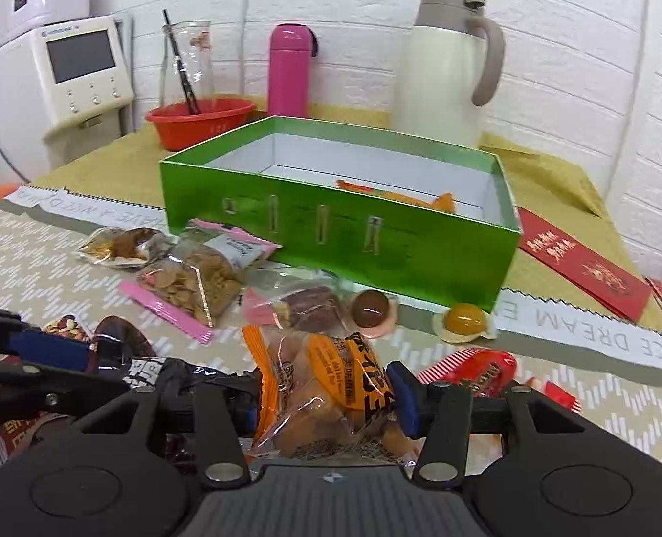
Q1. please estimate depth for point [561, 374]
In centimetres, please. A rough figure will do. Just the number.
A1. 20

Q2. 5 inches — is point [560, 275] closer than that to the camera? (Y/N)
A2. N.

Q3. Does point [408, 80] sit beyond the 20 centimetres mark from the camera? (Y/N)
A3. Y.

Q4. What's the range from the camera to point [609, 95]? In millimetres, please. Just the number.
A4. 401

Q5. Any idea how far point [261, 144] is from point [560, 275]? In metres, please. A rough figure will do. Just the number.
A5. 0.37

